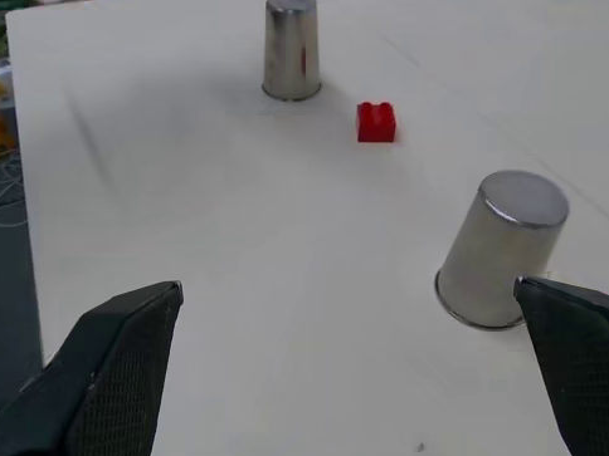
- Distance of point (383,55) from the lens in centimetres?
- roughly 53 cm
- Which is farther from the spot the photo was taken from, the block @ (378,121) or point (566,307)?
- the block @ (378,121)
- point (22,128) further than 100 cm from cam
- nope
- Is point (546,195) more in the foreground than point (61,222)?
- yep
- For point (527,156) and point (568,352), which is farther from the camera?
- point (527,156)
